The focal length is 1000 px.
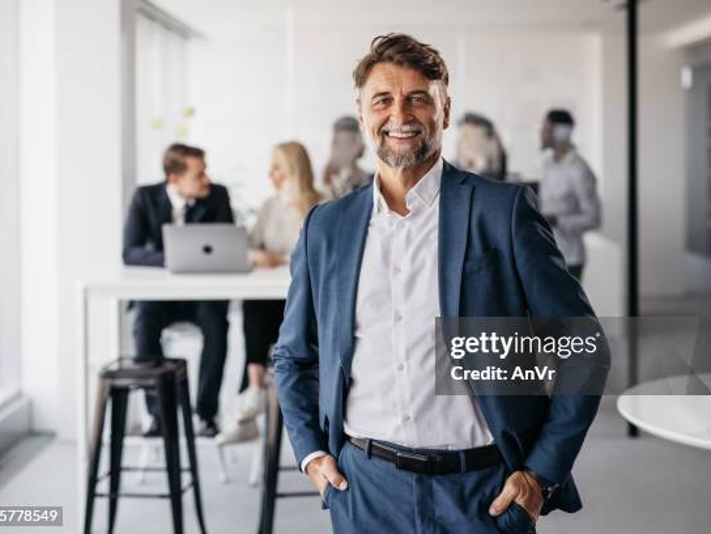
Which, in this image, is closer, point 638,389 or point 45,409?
point 638,389

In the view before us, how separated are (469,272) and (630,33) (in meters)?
3.76

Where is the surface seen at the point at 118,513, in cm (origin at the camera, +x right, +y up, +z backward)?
(-89, -92, -374)

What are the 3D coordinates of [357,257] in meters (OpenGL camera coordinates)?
(0.00, 0.02, -1.82)

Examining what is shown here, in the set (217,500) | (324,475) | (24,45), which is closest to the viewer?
(324,475)

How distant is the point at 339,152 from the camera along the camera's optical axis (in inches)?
198

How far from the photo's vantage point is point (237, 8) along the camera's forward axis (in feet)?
15.5

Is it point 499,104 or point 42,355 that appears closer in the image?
point 42,355

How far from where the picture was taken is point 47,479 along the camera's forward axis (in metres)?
4.10

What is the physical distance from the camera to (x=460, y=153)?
221 inches

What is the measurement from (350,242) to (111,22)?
9.60ft

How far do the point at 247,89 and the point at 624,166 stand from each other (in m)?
2.38

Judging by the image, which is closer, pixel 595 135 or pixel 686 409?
pixel 686 409

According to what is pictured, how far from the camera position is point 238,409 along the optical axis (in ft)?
13.5

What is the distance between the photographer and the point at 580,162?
5658mm

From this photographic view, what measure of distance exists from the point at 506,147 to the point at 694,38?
1.88 meters

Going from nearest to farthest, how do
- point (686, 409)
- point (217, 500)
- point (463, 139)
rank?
point (686, 409) < point (217, 500) < point (463, 139)

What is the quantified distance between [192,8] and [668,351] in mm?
2897

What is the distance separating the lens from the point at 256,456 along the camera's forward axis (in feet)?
13.4

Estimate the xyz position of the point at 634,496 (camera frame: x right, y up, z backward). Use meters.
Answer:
(0.98, -0.80, -3.48)

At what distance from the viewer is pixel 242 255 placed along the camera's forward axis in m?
3.67

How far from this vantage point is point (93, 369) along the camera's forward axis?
4.04 metres

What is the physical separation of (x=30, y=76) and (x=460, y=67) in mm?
2273
